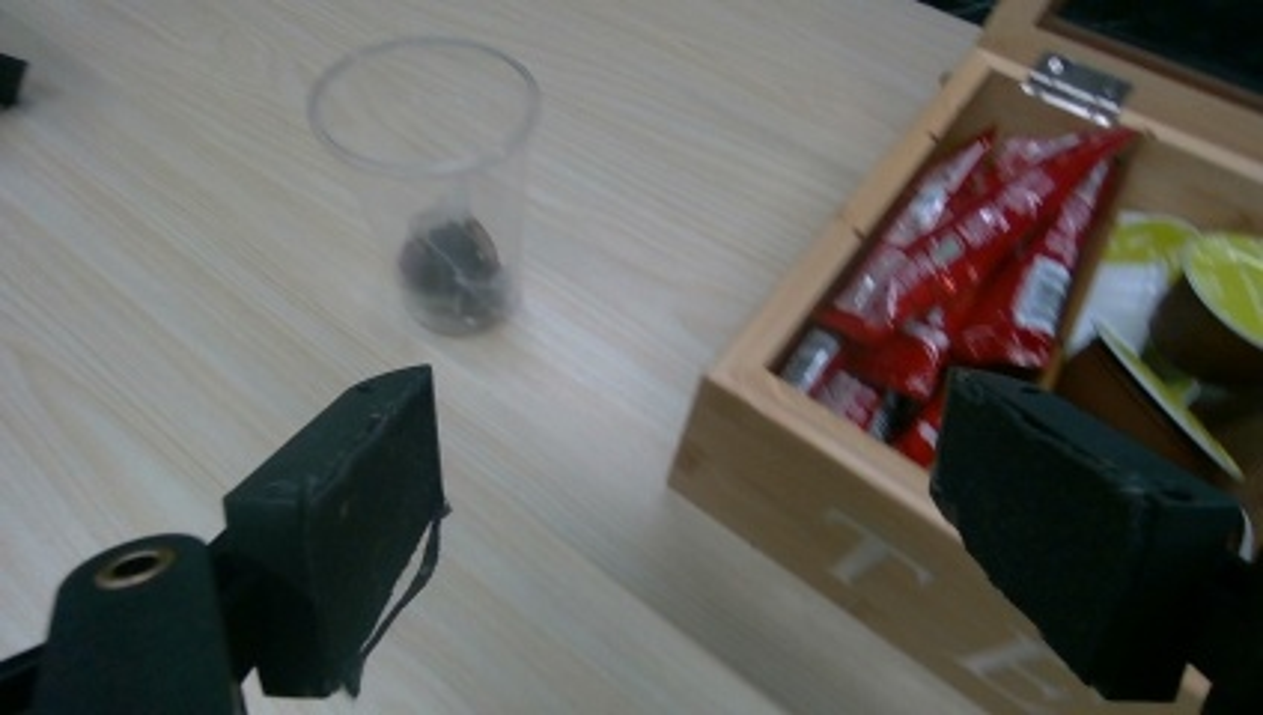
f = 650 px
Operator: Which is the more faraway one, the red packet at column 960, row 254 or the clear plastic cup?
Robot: The clear plastic cup.
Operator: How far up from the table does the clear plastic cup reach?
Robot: 93 millimeters.
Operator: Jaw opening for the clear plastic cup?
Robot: 60 millimeters.
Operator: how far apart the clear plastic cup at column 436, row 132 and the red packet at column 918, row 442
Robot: 202 millimeters.
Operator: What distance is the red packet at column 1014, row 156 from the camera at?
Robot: 253 millimeters.
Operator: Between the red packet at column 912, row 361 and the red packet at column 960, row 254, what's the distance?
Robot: 39 millimeters.
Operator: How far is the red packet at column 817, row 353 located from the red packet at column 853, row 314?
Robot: 16 millimeters.
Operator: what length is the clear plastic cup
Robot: 96 millimeters.
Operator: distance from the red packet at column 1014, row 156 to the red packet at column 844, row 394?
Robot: 131 millimeters.
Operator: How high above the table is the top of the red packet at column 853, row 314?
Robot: 77 millimeters.
